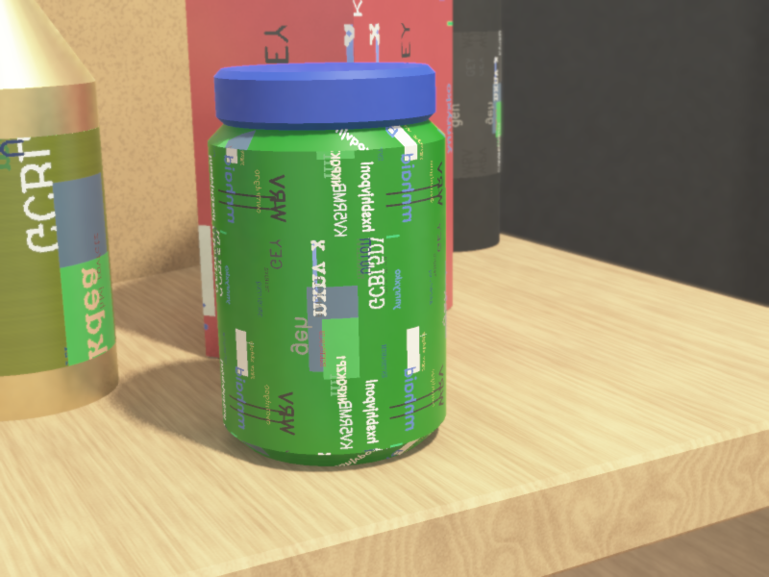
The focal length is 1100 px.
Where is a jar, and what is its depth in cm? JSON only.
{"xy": [330, 259], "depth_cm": 29.1}
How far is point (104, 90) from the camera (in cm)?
51.4
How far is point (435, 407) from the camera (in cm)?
32.0
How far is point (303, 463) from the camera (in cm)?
31.1
